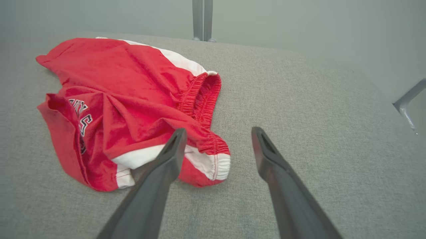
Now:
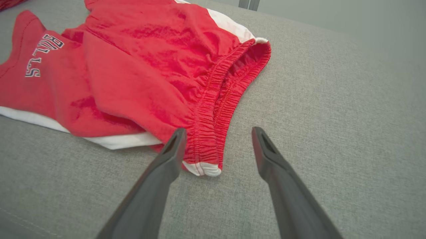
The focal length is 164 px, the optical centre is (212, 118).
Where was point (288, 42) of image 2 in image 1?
[223, 71]
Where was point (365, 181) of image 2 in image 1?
hidden
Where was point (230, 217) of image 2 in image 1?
out of view
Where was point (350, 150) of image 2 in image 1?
hidden
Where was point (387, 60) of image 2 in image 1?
[318, 71]
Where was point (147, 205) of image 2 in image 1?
on the gripper
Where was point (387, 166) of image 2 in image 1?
[310, 178]
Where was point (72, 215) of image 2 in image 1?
out of view
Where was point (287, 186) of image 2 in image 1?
on the gripper
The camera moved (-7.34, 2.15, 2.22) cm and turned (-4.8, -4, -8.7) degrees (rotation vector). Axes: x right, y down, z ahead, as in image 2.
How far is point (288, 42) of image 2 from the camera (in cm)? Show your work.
Match in image 1: (223, 71)
Lens distortion: small
Corrected for the turn = (223, 71) rotated by (4.8, 4, 8.7) degrees = (243, 58)
Parallax in x = 243 - 288 = -45 px
Pixels from centre = 243 - 212 = 31 px
Depth = (focal length · move right - pixels from centre · move ahead) / parallax = (164 · (-7.34) - 31 · 2.22) / (-45) = (-1203.76 - 68.82) / (-45) = -1272.58 / (-45) = 28.3 cm
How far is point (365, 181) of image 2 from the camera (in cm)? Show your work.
Match in image 1: hidden, so can't triangulate
Estimated depth ≈ 16.3 cm
